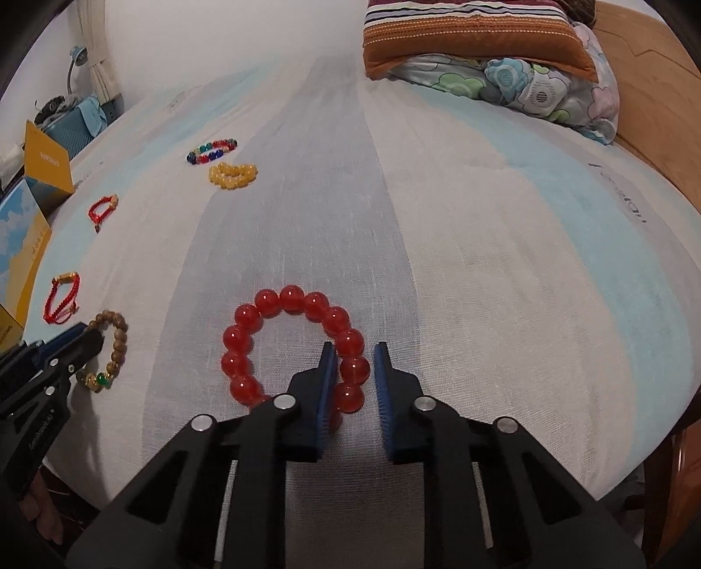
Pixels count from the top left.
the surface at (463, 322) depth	5.1 inches
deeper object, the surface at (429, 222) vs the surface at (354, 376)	the surface at (429, 222)
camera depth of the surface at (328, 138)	10.7 inches
